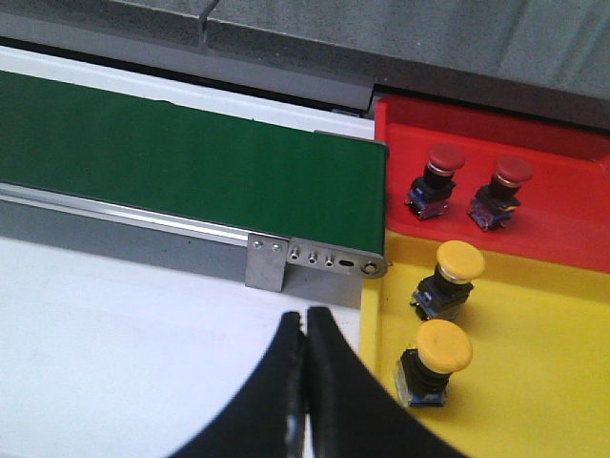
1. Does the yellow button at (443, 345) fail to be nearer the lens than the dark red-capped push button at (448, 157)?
no
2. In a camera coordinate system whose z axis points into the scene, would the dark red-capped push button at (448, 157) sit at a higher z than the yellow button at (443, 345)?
yes
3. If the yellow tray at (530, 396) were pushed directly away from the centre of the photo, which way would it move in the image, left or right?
right
